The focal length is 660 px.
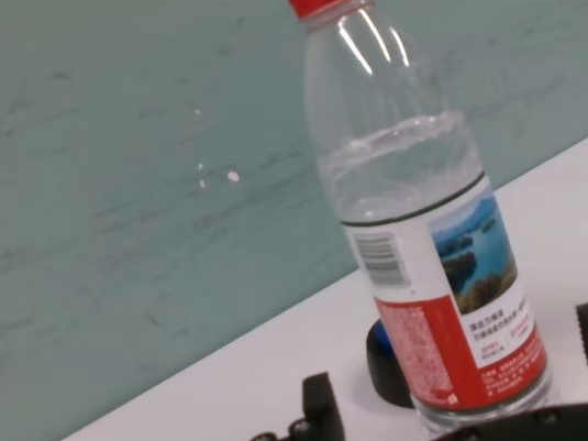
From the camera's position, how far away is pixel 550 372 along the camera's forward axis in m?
0.30

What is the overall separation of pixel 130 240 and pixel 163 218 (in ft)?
0.10

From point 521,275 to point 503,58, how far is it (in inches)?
10.77

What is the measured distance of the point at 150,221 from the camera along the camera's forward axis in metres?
0.52

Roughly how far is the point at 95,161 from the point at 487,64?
1.247ft

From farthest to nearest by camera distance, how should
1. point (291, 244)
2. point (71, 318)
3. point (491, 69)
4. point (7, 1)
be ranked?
point (491, 69)
point (291, 244)
point (71, 318)
point (7, 1)

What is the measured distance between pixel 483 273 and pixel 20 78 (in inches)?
14.10

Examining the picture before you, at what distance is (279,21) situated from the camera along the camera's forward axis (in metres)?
0.55

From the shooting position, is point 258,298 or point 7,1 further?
point 258,298

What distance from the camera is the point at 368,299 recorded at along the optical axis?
0.53 metres

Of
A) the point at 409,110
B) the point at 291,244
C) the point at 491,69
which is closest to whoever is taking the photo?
the point at 409,110

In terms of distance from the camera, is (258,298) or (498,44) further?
(498,44)

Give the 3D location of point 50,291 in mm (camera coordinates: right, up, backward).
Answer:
(-179, -53, -491)

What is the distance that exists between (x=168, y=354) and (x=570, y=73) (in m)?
0.49

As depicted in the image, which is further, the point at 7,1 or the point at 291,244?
the point at 291,244

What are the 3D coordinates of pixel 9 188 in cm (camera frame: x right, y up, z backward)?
(-20.0, 2.2, -47.4)

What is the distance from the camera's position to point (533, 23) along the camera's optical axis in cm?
66.1

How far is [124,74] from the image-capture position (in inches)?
19.70

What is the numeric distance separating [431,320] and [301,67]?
0.34m

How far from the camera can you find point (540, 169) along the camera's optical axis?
2.185ft

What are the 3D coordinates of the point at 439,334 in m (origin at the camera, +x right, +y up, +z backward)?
(0.059, -0.047, -0.268)

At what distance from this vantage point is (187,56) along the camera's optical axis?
0.52m

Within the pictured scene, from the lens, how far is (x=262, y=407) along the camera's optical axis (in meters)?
0.43
